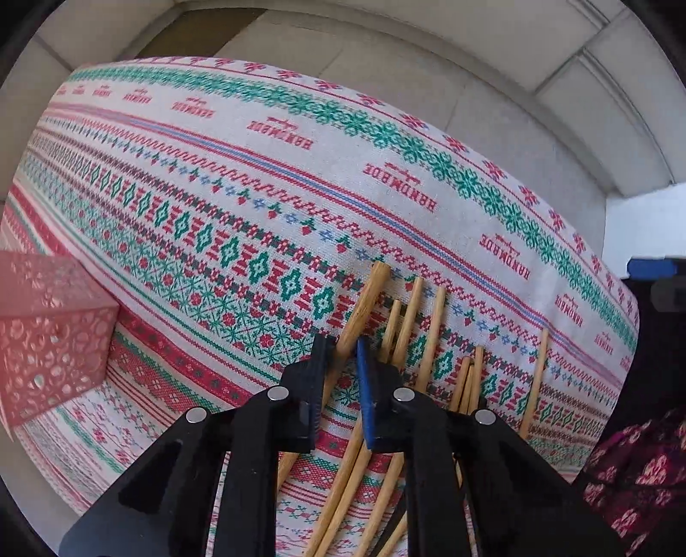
<question>Tell me the distance from the camera to the patterned cloth at 266,180.
A: 8.5 centimetres B: 12.7 centimetres</question>
<answer>B: 12.7 centimetres</answer>
<question>What's the camera depth reading for pixel 137,189?
A: 6.1 centimetres B: 12.4 centimetres</question>
<answer>B: 12.4 centimetres</answer>
<question>Is the camera more than 5 centimetres away from pixel 216,212?
A: Yes B: No</question>
<answer>A: Yes</answer>
<question>the depth at pixel 333,378?
A: 12.2 centimetres B: 5.6 centimetres</question>
<answer>A: 12.2 centimetres</answer>
<question>What depth would a depth sensor at the camera report for pixel 544,320?
A: 57.6 centimetres B: 35.0 centimetres C: 21.2 centimetres D: 12.9 centimetres</question>
<answer>D: 12.9 centimetres</answer>
